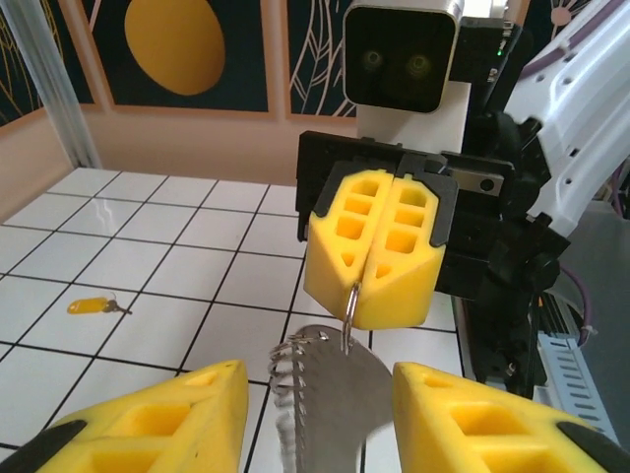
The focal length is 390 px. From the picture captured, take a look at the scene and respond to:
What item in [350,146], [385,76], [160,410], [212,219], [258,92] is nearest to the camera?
[160,410]

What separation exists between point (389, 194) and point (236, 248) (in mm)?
446

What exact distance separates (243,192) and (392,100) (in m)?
0.55

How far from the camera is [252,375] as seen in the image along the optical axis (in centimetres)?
41.0

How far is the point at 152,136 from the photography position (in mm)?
776

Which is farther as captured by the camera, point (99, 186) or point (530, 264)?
point (99, 186)

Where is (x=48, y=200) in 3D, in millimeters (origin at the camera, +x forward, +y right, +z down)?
(677, -464, -67)

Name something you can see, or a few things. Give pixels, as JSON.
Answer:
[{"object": "keyring", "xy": [349, 317]}]

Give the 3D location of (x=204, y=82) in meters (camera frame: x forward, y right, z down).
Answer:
(0.695, -0.195, -0.280)

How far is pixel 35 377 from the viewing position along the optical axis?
407mm

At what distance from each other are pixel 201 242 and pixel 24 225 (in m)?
0.30

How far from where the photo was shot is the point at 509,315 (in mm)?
423

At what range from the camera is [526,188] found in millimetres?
281

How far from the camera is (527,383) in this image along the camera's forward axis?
387 millimetres

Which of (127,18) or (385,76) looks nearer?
(385,76)

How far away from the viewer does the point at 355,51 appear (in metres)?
0.16

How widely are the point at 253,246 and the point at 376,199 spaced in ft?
1.45

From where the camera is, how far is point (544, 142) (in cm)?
28.5
